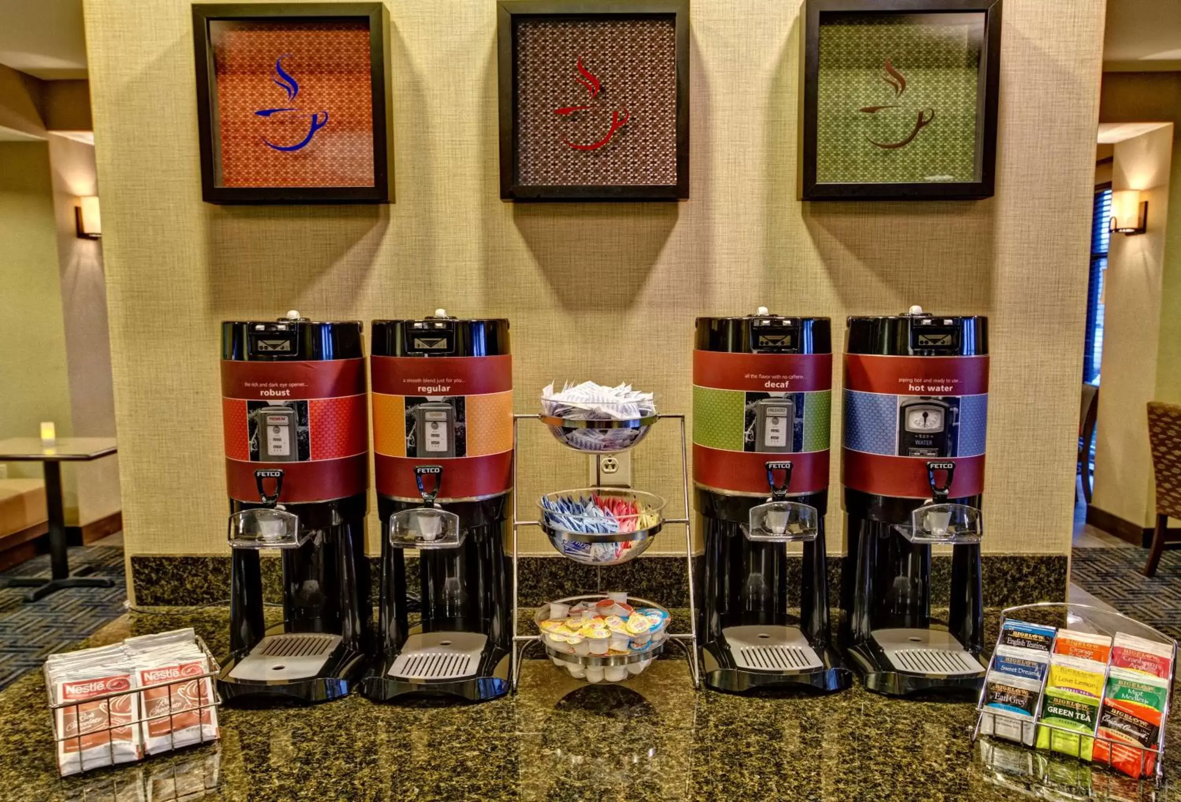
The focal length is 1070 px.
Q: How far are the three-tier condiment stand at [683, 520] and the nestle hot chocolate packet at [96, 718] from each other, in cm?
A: approximately 82 cm
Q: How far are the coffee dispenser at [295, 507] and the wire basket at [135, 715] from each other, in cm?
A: approximately 33 cm
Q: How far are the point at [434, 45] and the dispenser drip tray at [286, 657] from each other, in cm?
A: approximately 100 cm
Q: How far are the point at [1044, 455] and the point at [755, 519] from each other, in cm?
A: approximately 63 cm
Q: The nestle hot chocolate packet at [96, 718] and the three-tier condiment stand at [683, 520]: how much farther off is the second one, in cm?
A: approximately 22 cm
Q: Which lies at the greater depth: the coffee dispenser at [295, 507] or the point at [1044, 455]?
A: the point at [1044, 455]
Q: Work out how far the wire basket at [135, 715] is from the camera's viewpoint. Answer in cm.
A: approximately 136 cm
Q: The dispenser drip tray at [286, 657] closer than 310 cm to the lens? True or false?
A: true
